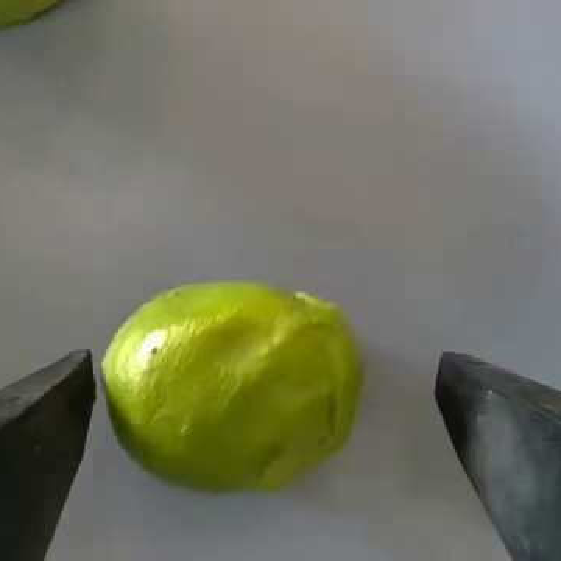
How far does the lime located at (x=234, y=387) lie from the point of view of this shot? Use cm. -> 9.2 centimeters.
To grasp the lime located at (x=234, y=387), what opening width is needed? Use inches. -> 2.0 inches.
